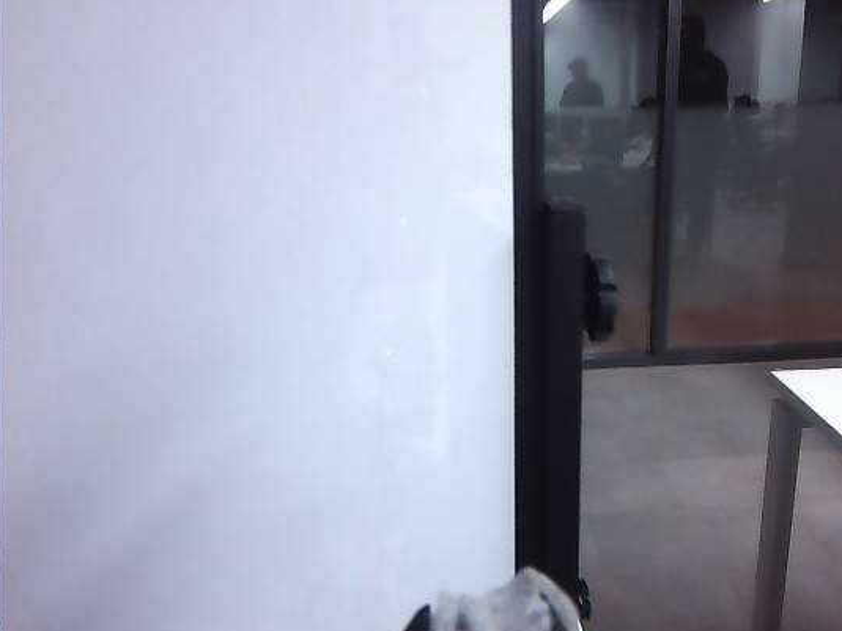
To shove the black knob near (598, 296) toward the middle of the image, which side of it do you press on, left or right?
(A) right
(B) left
A
If the dark stand post near (562, 389) slid sideways at a constant speed, which way, right or left, would get it out of the photo later?
(A) right
(B) left
B
